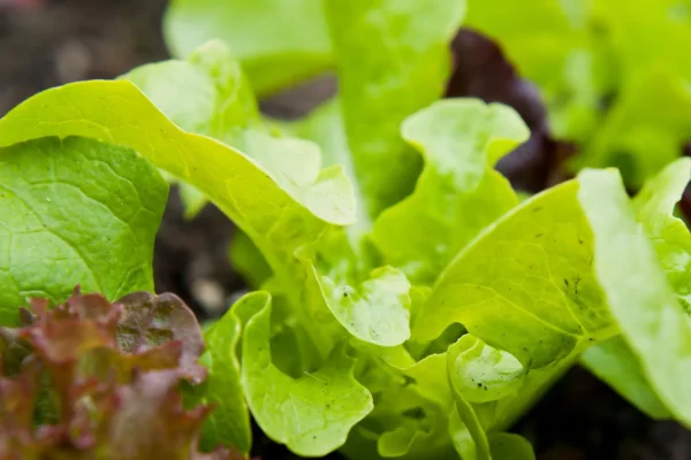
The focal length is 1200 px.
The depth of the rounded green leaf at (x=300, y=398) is 37.8 centimetres.
